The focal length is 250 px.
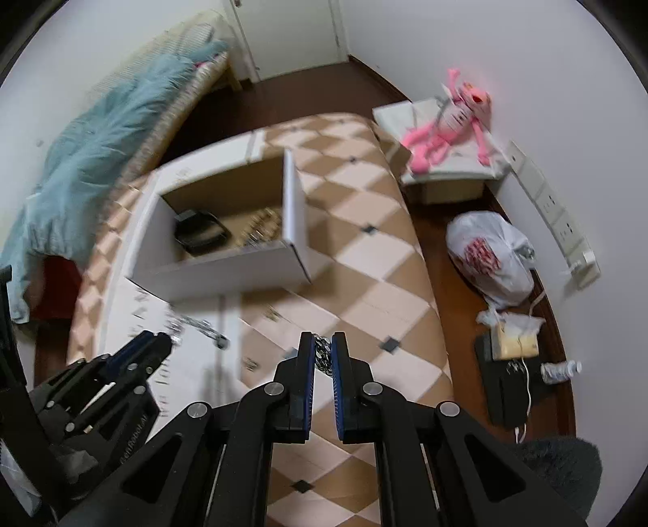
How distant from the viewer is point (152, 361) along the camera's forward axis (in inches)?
5.29

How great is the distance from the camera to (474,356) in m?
0.555

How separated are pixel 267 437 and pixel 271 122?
61.90 inches

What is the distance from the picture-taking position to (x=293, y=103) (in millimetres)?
1356

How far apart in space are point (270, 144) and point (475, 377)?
70.8cm

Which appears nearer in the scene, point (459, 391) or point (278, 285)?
point (278, 285)

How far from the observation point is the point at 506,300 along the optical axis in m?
0.553

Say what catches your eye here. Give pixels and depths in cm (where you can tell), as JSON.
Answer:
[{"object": "chain", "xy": [323, 357]}, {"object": "plush toy", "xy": [450, 130], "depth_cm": 62.1}, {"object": "worktop", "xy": [365, 251], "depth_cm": 24.5}]

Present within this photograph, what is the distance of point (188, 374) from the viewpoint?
21.6cm

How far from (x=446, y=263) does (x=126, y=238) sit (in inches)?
31.44

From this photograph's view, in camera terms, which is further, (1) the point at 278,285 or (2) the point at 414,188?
(2) the point at 414,188

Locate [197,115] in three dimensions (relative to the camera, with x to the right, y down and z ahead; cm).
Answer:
(-106.5, -137.2, 162.0)

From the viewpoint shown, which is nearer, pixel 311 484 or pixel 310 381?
pixel 310 381

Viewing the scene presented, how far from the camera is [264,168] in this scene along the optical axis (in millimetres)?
248

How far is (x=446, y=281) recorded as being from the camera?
663mm

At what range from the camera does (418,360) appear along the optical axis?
0.622 feet

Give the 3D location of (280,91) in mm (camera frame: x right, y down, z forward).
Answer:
(-322, -1424, 1525)

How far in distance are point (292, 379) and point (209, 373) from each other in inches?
6.89
